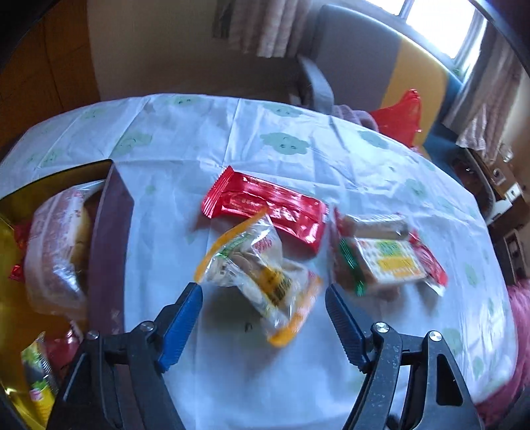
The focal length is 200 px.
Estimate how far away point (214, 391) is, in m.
0.112
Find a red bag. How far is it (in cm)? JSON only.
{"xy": [398, 121], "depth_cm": 48.3}
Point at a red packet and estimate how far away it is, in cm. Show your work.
Pixel: (238, 193)
Endpoints: (210, 189), (324, 226)
Span in pixels = sqrt((324 - 210)^2 + (226 - 189)^2) = 120 px
True span ≈ 11.8 cm
Depth = focal length * true span / span in pixels = 200 * 11.8 / 120 = 19.7 cm
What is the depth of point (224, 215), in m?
0.185
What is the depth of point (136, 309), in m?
0.129
